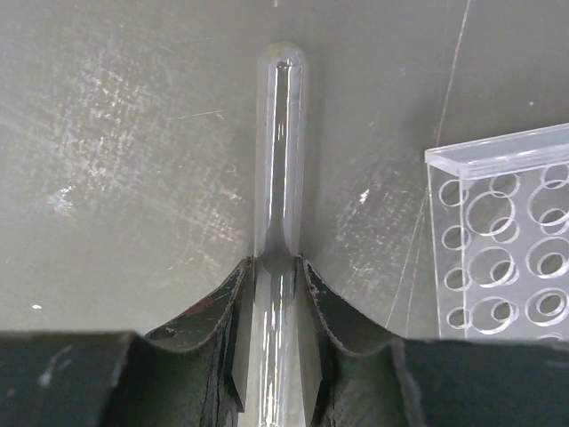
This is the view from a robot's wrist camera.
What's the depth to the surface at <405, 230> (millimetres)? Leave out the unit.
=> 145
How far away does the surface at <43, 304> sit from the point where this was shot (millimetres)? Leave out the unit.
=> 163
Camera-to-surface at <284, 92> range (millimetres)? Leave out the unit.
=> 129
how far away is the surface at <388, 350> from the camera in this shot
Give it in millimetres. Leave out the unit.
=> 33
